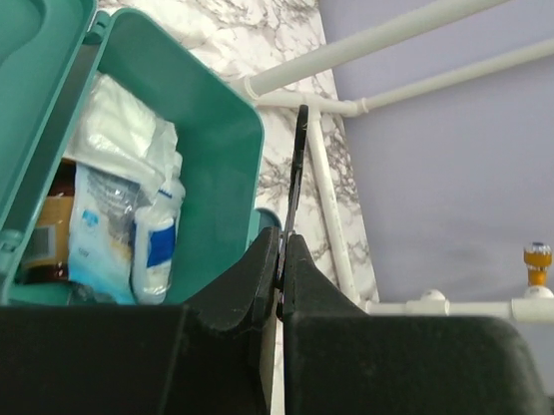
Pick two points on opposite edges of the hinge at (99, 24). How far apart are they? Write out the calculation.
Physical size: about 2.1 cm
Opposite edges: (91, 44), (105, 13)
Apparent size = sqrt((105 - 91)^2 + (44 - 13)^2) = 34 px
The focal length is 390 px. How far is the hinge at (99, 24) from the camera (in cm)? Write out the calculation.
Distance = focal length * physical size / apparent size = 390 * 2.1 / 34 = 24.1 cm
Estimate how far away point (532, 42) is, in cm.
66.3
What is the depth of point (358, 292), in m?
0.738
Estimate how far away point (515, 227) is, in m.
0.699
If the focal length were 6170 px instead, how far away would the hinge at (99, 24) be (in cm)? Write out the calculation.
Distance = focal length * physical size / apparent size = 6170 * 2.1 / 34 = 381.1 cm
